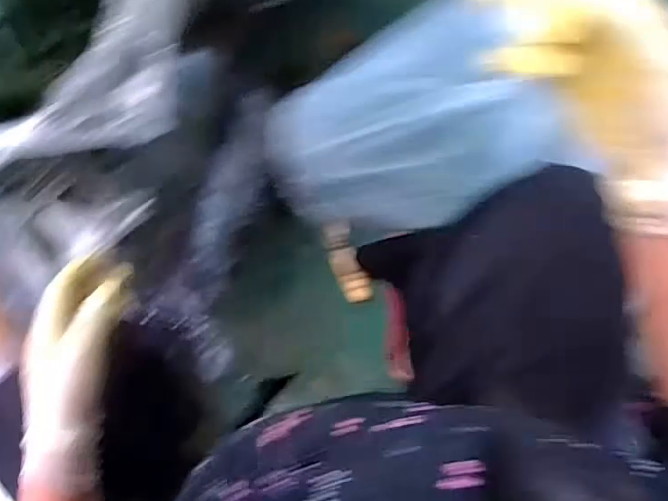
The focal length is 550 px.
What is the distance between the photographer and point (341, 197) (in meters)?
0.50

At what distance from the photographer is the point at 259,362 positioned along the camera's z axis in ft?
2.79

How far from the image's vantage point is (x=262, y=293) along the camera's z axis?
855 millimetres

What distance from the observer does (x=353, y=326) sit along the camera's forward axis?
83.5 cm

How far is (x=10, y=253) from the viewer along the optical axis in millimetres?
593

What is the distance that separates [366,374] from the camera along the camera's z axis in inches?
32.00

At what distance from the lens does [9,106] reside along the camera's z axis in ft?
1.28

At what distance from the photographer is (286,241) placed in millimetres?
855

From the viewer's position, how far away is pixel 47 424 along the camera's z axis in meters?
0.33
